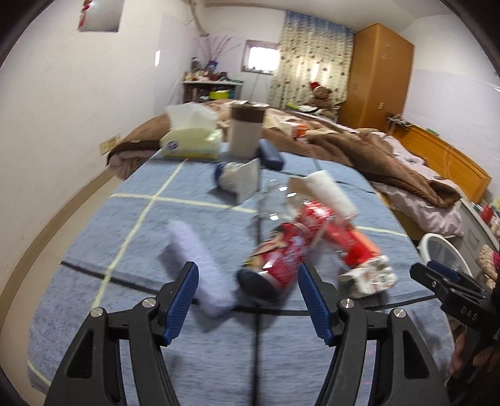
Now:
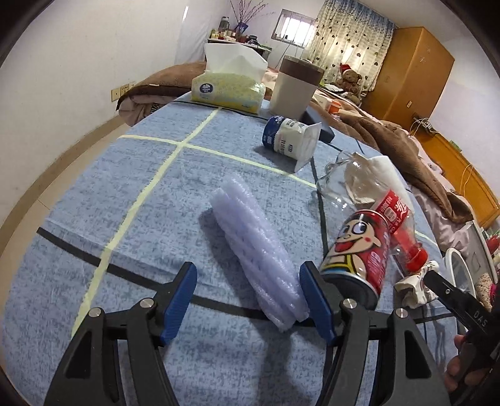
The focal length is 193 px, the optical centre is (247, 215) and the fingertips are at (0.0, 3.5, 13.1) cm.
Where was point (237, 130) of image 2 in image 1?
[196, 178]
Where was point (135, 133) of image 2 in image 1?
[122, 192]
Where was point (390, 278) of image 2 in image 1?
[332, 274]
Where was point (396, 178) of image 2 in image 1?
[332, 188]
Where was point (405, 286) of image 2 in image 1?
[345, 279]
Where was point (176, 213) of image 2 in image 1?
[151, 245]
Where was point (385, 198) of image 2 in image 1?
[304, 209]
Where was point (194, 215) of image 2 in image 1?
[162, 245]
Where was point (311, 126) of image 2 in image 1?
[247, 164]
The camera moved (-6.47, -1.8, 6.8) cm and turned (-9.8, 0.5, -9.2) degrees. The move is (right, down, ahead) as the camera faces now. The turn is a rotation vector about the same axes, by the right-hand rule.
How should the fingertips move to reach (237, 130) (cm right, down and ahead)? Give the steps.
In image 1: (196, 178)
Lens distortion: small
Corrected for the turn = (196, 178) rotated by (9.8, -0.5, 9.2) degrees = (201, 134)
Shift in x = 201 - 237 = -36 px
Pixels from centre = 201 - 247 = -46 px
Depth = (focal length · move right - pixels from centre · move ahead) / shift = (193 · (-6.47) - (-46) · 6.8) / (-36) = (-1248.71 - (-312.8)) / (-36) = -935.91 / (-36) = 26.0 cm
Right of the camera ≈ -1.4 cm
Down from the camera ≈ -12.3 cm
From the fingertips = (right, down, depth) - fingertips = (-1.4, -12.3, 26.0) - (0.0, 3.5, 13.1) = (-1.4, -15.8, 12.9) cm
Between the fingers? no
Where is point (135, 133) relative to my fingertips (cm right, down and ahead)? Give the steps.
In image 1: (122, 192)
Lens distortion: too large to triangulate
Estimated depth ≈ 19.9 cm
Right of the camera ≈ -14.2 cm
Down from the camera ≈ -10.5 cm
From the fingertips = (right, down, depth) - fingertips = (-14.2, -10.5, 19.9) - (0.0, 3.5, 13.1) = (-14.2, -14.0, 6.8) cm
Between the fingers? no
